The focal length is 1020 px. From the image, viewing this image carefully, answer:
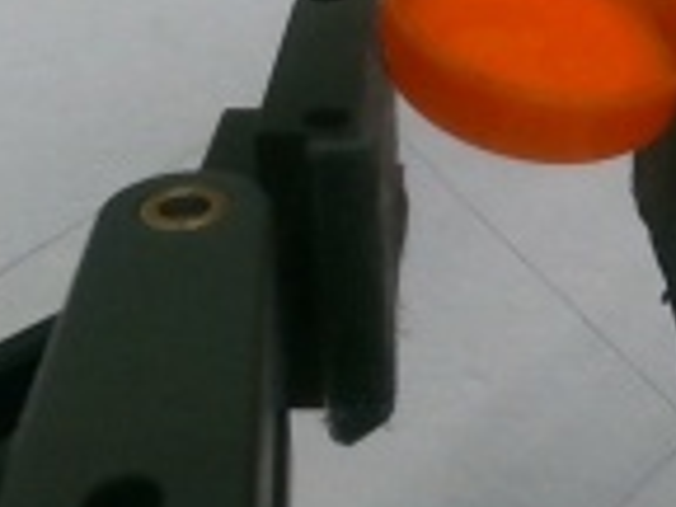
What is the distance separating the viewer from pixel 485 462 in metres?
0.155

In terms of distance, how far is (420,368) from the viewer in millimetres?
163

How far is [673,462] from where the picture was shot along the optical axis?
6.04 inches

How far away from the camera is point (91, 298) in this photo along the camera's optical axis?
6.8 cm

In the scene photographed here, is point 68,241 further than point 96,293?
Yes

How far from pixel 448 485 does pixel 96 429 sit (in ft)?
0.343

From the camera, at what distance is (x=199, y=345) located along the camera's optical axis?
63 mm

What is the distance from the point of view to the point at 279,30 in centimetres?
19.7

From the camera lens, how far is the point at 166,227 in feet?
0.245

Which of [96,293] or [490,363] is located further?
[490,363]

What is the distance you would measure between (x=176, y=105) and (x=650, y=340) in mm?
94

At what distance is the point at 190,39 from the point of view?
0.645ft

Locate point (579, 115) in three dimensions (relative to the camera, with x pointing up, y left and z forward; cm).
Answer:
(1.0, -1.7, 7.2)

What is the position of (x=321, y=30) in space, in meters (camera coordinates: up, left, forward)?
(0.020, 0.001, 0.093)

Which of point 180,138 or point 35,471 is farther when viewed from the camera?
point 180,138

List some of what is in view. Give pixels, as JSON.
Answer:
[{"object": "orange cap", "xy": [542, 30]}]

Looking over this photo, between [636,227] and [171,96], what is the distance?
0.087m
